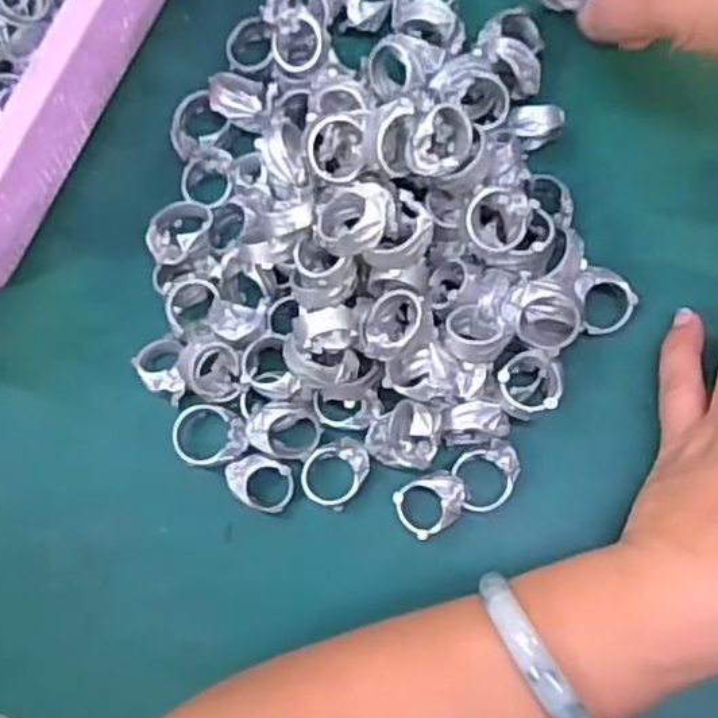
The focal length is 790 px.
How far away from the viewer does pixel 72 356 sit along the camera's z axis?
35.3 cm

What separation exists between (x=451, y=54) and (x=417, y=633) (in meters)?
0.24

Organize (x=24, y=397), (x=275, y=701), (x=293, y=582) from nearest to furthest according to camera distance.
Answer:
(x=275, y=701), (x=293, y=582), (x=24, y=397)

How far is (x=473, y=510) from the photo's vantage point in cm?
31.0

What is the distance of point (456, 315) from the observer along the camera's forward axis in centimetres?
31.5

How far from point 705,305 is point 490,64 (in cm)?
13.2

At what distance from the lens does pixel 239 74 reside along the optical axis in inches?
14.64

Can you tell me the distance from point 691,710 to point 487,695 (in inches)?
4.17

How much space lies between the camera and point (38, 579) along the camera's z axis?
1.083 ft

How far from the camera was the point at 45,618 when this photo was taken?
0.33 meters

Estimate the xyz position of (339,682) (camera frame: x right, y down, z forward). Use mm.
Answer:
(-7, 110, 254)

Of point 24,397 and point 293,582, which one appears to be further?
point 24,397

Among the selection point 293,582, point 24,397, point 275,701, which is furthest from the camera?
point 24,397

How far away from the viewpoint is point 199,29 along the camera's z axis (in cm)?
39.8

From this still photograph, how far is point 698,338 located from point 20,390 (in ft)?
0.94

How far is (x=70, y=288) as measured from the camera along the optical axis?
362 millimetres

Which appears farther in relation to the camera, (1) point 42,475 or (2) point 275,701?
(1) point 42,475

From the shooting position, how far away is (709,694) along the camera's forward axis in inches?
11.63

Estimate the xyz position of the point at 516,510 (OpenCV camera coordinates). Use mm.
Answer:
(62, 62, 311)

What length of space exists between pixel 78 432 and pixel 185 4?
0.679ft

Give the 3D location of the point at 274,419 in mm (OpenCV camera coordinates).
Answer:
(-35, 26, 318)

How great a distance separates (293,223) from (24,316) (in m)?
0.14
